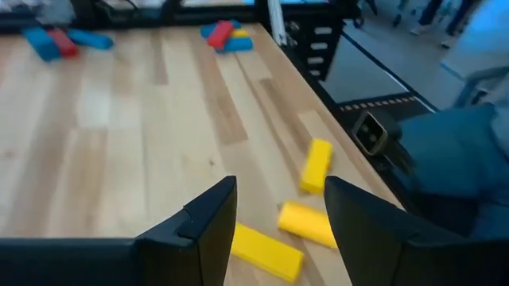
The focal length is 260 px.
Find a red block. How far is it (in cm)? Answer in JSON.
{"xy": [218, 38], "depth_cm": 48.6}
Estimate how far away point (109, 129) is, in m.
0.335
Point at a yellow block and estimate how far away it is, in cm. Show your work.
Location: (276, 257)
Opposite edges: (259, 266), (272, 238)
Apparent span = √((272 − 259)² + (266 − 238)²) = 31 px
Physical span ≈ 2.7 cm
Depth = focal length × physical span ÷ apparent span = 260 × 2.7 ÷ 31 = 22.6 cm
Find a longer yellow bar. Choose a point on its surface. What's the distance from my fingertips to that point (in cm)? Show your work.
Where the fingertips would meet: pixel (280, 190), depth ≈ 11.0 cm
Longer yellow bar: pixel (313, 175), depth ≈ 29.4 cm
Ahead = object depth − fingertip depth = 29.4 − 11.0 = 18.4 cm
Right of the fingertips ≈ 5.5 cm
Down from the fingertips ≈ 1.6 cm
Straight-line distance = √(ahead² + right² + down²) = √(18.4² + 5.5² + 1.6²) = 19.3 cm
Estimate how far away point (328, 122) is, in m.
0.383
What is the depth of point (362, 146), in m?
0.337
